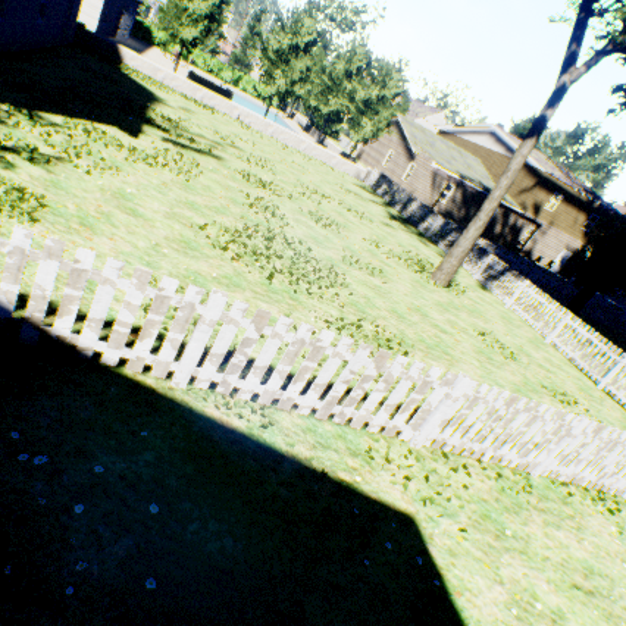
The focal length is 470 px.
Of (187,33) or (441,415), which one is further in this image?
(187,33)

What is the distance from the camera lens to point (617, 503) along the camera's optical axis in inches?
336

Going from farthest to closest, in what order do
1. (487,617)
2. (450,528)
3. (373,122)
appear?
1. (373,122)
2. (450,528)
3. (487,617)

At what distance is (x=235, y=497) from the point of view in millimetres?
4448

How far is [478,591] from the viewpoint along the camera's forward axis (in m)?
5.06

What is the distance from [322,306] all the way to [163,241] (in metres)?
3.41

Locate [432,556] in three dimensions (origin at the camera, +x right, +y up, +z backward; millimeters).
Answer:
(1274, -2618, -5159)

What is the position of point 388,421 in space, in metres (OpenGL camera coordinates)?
(1.02, -1.48, -6.52)

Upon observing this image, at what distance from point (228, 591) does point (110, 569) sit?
923 millimetres

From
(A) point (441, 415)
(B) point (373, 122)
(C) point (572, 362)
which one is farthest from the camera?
(B) point (373, 122)

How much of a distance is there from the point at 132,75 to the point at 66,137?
17152 millimetres

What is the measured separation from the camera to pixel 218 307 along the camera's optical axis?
498 cm

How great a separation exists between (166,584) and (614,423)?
12946 mm

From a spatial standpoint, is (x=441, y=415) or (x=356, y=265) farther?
(x=356, y=265)

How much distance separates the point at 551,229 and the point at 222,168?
37.7 meters

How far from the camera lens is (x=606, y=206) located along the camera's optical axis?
44.2 m

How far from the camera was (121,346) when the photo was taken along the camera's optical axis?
4945 millimetres

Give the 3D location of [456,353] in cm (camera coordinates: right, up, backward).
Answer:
(337, -96, -1140)

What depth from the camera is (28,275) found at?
18.9 ft

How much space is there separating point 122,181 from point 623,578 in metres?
11.3

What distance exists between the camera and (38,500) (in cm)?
349

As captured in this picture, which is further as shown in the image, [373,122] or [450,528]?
[373,122]

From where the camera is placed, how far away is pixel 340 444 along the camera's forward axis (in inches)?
237
